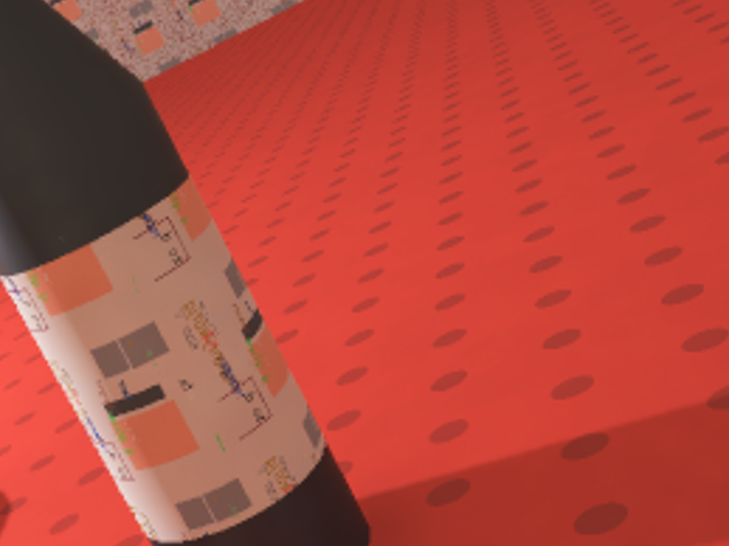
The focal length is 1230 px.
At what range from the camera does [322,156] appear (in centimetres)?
122.1

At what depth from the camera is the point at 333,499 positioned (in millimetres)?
442

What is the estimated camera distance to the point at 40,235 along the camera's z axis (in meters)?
0.389

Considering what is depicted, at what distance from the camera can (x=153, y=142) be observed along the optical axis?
40.6 centimetres

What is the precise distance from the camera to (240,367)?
0.417 meters

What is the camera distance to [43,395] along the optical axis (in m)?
0.856

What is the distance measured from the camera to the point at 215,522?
1.374ft
